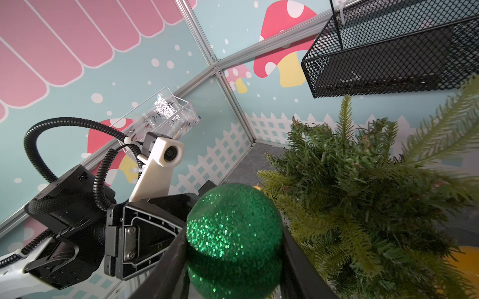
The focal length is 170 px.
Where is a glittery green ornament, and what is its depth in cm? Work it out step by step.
Position in the image: (233, 222)
Opposite edges: (188, 241), (282, 241)
Span in the image = 282 - 188 = 94 px
Physical span ~ 4.4 cm
Depth = focal length * physical span / span in the image = 170 * 4.4 / 94 = 8.0 cm
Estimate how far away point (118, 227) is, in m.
0.17
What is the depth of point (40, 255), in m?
0.21
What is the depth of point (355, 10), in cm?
32.8
